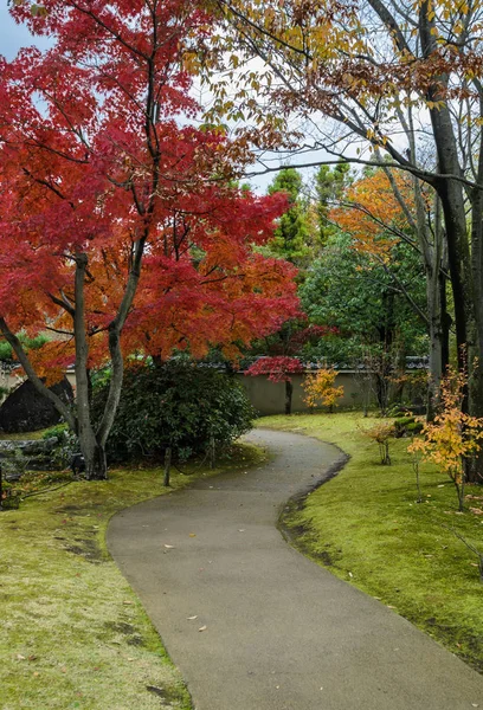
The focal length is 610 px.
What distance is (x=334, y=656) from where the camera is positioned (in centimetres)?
354

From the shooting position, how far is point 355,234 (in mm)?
18609

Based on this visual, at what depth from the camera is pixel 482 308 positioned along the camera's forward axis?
8.06 metres

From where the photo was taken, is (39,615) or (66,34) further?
(66,34)

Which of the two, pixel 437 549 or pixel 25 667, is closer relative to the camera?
pixel 25 667

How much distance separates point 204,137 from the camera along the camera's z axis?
28.6ft

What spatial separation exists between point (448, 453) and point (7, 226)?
6325 millimetres

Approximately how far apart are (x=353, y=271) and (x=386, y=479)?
1170cm

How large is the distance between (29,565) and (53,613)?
1.16m

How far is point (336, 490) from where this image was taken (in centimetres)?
858

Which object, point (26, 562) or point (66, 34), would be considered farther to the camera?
point (66, 34)

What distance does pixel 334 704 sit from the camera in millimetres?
3025

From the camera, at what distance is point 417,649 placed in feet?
12.0

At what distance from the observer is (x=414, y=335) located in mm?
19031

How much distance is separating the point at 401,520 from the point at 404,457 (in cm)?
500

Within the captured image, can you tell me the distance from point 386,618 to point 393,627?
0.16 meters

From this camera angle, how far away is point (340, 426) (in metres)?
17.6

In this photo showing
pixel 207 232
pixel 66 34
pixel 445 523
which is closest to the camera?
pixel 445 523

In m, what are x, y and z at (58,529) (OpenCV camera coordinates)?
(-1.96, 1.87, 6.50)

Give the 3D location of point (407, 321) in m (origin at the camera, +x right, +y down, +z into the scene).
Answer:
(5.20, -1.05, 18.97)

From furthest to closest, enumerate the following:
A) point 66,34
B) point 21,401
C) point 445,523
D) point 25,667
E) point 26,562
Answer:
point 21,401
point 66,34
point 445,523
point 26,562
point 25,667

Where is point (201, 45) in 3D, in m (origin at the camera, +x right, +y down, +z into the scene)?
(-0.48, -3.74, 7.34)

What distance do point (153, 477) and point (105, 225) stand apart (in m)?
4.28
